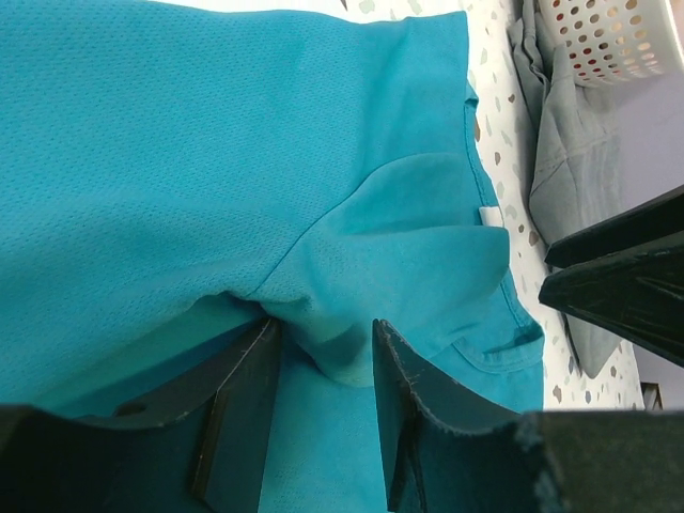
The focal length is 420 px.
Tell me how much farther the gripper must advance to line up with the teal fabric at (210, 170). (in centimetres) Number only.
2.7

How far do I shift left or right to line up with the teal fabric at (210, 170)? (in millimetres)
left by 35

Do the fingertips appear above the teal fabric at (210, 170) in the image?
no

